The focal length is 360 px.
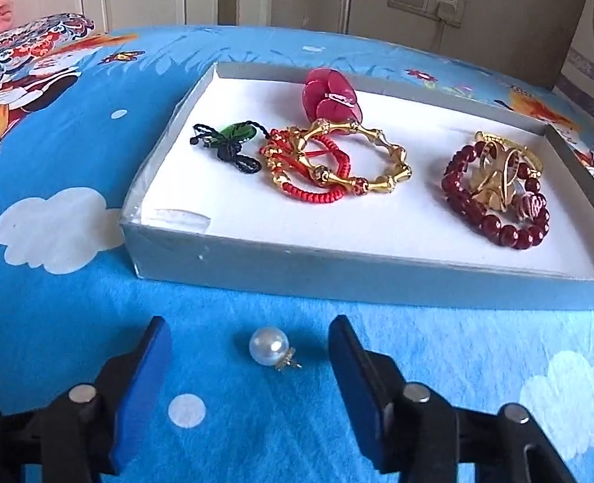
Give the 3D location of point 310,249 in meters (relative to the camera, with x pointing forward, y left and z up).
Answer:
(0.121, -0.005, -0.003)

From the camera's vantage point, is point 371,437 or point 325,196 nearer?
point 371,437

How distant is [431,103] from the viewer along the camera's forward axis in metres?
0.251

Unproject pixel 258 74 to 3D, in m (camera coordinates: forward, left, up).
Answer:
(0.240, 0.025, 0.122)

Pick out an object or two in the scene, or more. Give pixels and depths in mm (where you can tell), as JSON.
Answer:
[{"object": "dark red bead bracelet", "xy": [491, 226]}, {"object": "red cord bracelet", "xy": [310, 196]}, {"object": "white pearl earring", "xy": [270, 347], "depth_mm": 117}, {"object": "gold bangle", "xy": [359, 161]}, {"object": "grey tray", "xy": [367, 273], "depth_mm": 128}, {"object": "green pendant", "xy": [231, 132], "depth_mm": 203}]

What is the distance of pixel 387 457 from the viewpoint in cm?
6.7

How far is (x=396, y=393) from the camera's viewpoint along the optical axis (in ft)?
0.261

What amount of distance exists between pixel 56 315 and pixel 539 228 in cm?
25.3

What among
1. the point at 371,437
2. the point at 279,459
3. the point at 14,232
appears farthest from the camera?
the point at 14,232

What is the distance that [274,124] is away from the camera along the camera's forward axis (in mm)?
225

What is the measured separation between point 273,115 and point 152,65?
0.169 m

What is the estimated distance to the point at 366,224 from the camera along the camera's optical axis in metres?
0.176

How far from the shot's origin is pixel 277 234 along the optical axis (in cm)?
16.4

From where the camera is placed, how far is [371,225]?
0.176m

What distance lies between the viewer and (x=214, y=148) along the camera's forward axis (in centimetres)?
20.2

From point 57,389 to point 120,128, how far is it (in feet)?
0.597

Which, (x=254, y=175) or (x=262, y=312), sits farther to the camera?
(x=254, y=175)

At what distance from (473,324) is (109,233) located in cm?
17.6
